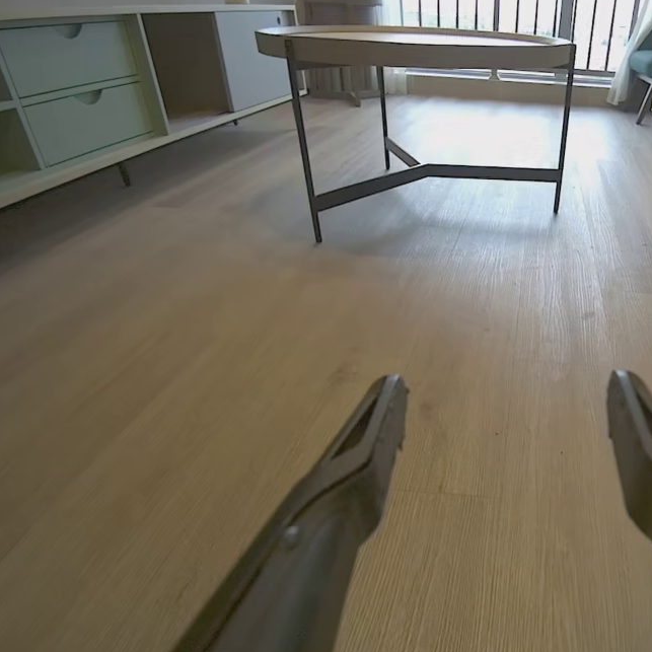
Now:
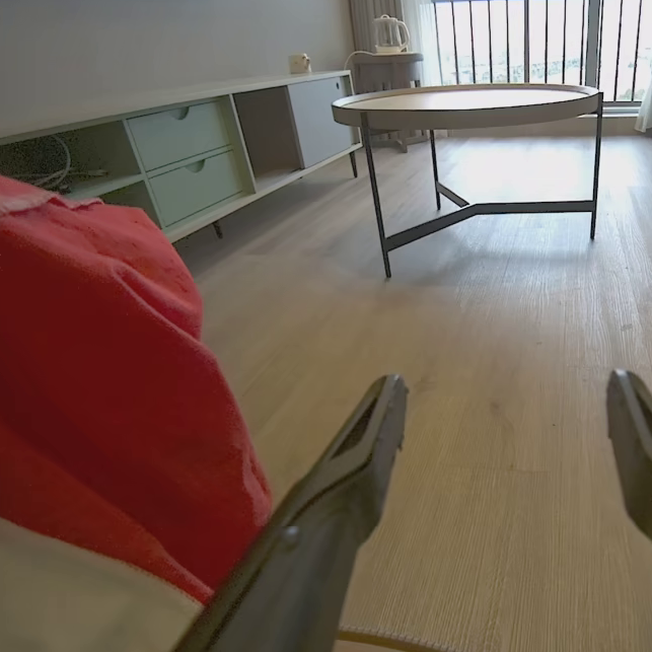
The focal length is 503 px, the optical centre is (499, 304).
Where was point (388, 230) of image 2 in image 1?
[320, 187]
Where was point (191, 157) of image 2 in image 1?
[83, 86]
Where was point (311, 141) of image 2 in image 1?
[243, 81]
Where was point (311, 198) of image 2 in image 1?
[243, 147]
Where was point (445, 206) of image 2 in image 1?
[394, 165]
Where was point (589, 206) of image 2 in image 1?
[554, 176]
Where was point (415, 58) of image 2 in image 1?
[373, 1]
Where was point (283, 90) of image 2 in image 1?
[208, 17]
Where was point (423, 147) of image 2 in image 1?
[376, 101]
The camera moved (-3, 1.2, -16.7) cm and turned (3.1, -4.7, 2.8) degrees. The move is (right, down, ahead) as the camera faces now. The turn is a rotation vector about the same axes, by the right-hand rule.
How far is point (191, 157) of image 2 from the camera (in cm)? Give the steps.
Match in image 1: (83, 86)
Lens distortion: too large to triangulate
Depth: about 147.4 cm
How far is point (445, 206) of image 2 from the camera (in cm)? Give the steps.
Match in image 1: (394, 165)
Lens distortion: small
With the camera's turn undone = (394, 165) rotated by (-3.1, 4.7, -2.8) degrees = (432, 200)
Disparity in x = 432 - 445 = -13 px
Pixels from centre = 432 - 499 = -67 px
Depth = (focal length * move right - pixels from centre * move ahead) / disparity = (503 * (-3) - (-67) * (-16.7)) / (-13) = (-1509 - 1118.9) / (-13) = -2627.9 / (-13) = 202.1 cm
